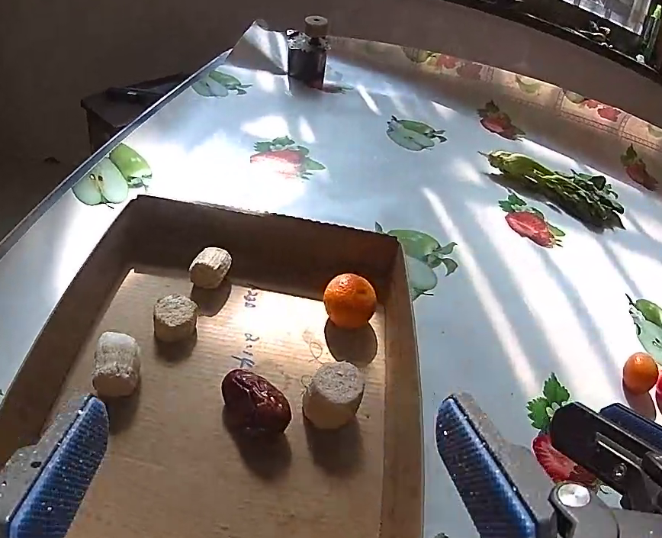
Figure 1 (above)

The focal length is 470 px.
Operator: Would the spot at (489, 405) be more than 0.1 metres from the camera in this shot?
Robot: Yes
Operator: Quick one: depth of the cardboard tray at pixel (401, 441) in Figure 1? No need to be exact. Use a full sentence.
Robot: The cardboard tray at pixel (401, 441) in Figure 1 is at a depth of 0.24 metres.
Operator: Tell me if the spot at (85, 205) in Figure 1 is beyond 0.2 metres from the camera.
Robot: Yes
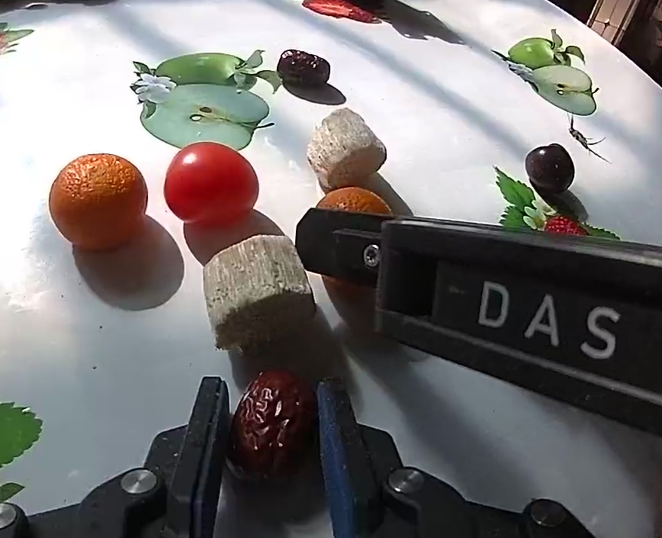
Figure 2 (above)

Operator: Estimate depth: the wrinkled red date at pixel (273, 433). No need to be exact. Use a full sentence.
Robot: Along the camera's viewing axis, the wrinkled red date at pixel (273, 433) is 0.11 metres out.
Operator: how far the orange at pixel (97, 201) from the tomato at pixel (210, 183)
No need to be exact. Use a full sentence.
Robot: In the real scene, the orange at pixel (97, 201) and the tomato at pixel (210, 183) are separated by 0.04 metres, point to point.
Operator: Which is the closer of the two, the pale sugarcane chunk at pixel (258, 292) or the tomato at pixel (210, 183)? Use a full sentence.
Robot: Looking at the pale sugarcane chunk at pixel (258, 292) and the tomato at pixel (210, 183), the camera sits closer to the pale sugarcane chunk.
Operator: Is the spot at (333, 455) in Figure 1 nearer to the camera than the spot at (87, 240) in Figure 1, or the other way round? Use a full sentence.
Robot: Weighing the spot at (87, 240) in Figure 1 against the spot at (333, 455) in Figure 1 for camera distance, the nearer is the spot at (333, 455) in Figure 1.
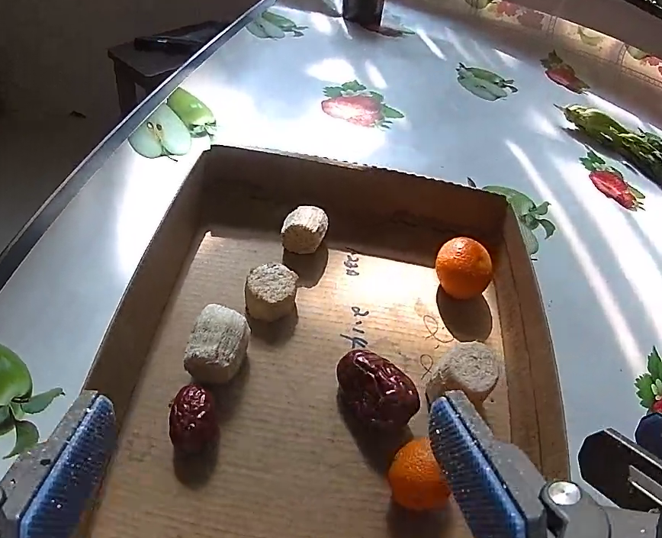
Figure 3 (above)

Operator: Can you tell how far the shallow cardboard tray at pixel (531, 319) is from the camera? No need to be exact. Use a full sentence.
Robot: The distance between the lens and the shallow cardboard tray at pixel (531, 319) is 0.24 metres.
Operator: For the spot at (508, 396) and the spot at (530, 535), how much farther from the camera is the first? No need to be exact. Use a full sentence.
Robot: The depth of the spot at (508, 396) exceeds that of the spot at (530, 535) by 0.17 metres.
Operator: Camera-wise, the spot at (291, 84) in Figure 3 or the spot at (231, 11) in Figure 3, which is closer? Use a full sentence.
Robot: From the camera's viewpoint, the closer of the spot at (291, 84) in Figure 3 and the spot at (231, 11) in Figure 3 is the spot at (291, 84) in Figure 3.
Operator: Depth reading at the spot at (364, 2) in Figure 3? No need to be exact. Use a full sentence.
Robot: Measured from the camera, the spot at (364, 2) in Figure 3 is 0.55 metres away.
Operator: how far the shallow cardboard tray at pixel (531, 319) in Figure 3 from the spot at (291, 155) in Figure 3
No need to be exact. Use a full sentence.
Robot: As the crow flies, the shallow cardboard tray at pixel (531, 319) in Figure 3 to the spot at (291, 155) in Figure 3 is 0.17 metres.
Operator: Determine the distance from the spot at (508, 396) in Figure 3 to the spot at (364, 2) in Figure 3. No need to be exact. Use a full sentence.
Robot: The distance of the spot at (508, 396) in Figure 3 from the spot at (364, 2) in Figure 3 is about 0.53 metres.
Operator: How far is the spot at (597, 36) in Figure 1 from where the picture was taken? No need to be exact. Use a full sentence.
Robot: The estimated depth of the spot at (597, 36) in Figure 1 from the camera is 1.13 metres.
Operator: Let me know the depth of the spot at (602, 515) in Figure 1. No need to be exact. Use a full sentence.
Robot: The distance between the lens and the spot at (602, 515) in Figure 1 is 0.07 metres.
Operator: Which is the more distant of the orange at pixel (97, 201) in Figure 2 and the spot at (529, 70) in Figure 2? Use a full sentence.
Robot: Comparing the spot at (529, 70) in Figure 2 and the orange at pixel (97, 201) in Figure 2, the more distant object is the spot at (529, 70) in Figure 2.
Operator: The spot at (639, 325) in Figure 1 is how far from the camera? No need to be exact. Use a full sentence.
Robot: The depth of the spot at (639, 325) in Figure 1 is 0.37 metres.
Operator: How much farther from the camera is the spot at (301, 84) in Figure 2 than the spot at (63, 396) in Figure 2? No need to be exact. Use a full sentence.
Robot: The difference in camera distance, the spot at (301, 84) in Figure 2 minus the spot at (63, 396) in Figure 2, is 0.12 metres.
